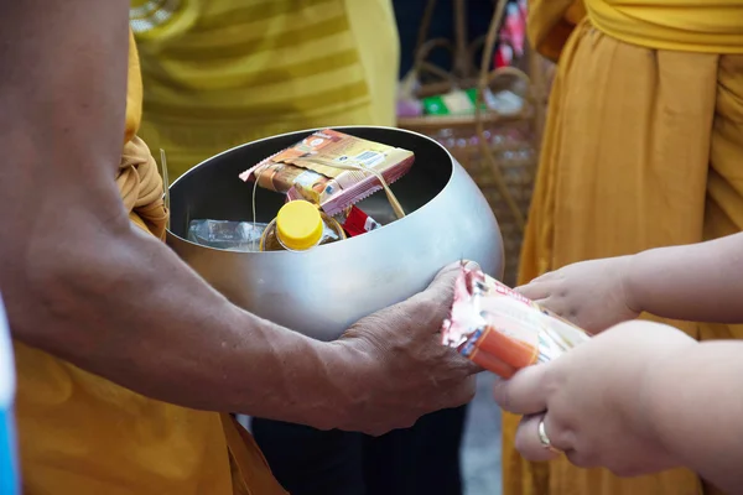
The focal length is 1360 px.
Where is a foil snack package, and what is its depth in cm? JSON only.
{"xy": [331, 168], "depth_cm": 103.2}
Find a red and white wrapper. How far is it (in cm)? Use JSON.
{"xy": [504, 327], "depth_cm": 89.4}
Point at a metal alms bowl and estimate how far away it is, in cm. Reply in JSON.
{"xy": [343, 264], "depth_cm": 95.8}
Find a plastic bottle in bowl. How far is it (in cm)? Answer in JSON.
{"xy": [300, 228], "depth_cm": 98.3}
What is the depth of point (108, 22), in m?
0.832
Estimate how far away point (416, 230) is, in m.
0.975
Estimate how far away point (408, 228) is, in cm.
97.2
